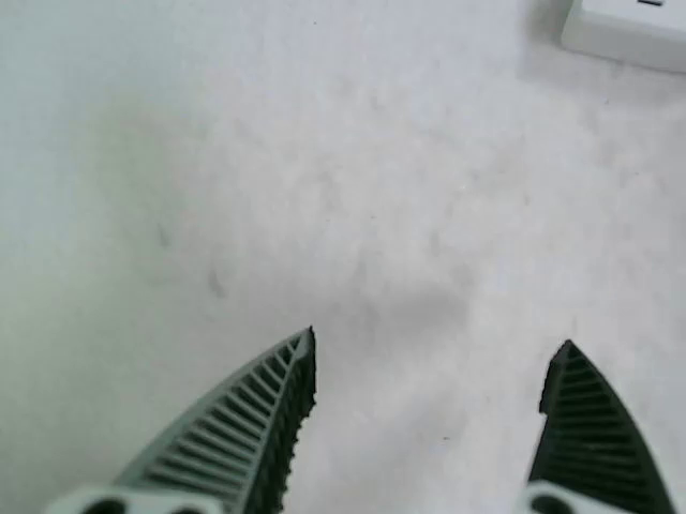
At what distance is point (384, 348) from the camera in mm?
159

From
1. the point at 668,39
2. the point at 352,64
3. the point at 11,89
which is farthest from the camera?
the point at 11,89

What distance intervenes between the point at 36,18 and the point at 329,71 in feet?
0.42

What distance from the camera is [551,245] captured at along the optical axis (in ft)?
0.50

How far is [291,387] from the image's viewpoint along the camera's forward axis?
10.2cm

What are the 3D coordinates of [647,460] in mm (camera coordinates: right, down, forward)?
(50, 34, 80)

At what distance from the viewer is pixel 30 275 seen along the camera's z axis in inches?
7.27

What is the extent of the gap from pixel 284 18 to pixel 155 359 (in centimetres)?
13.2

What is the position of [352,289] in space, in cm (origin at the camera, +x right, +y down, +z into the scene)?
(0.3, 1.1, 16.3)

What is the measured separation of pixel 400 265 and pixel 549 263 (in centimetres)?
4.7

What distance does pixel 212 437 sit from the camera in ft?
0.28

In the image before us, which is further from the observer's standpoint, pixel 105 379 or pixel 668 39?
pixel 105 379

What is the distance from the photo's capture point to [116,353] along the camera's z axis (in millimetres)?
175

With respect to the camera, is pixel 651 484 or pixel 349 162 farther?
pixel 349 162

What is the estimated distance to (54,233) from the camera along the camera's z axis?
185 mm

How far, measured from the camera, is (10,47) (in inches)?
7.82

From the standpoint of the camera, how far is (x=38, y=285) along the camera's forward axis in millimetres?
184

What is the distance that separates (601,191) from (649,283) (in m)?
0.03

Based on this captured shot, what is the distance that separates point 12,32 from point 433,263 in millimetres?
197

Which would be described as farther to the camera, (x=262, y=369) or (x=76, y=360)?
(x=76, y=360)

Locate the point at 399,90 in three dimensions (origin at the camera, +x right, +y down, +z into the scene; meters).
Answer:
(0.019, -0.058, 0.168)

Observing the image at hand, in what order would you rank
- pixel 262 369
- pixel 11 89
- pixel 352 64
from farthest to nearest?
pixel 11 89, pixel 352 64, pixel 262 369

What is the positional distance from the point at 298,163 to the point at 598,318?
0.360ft
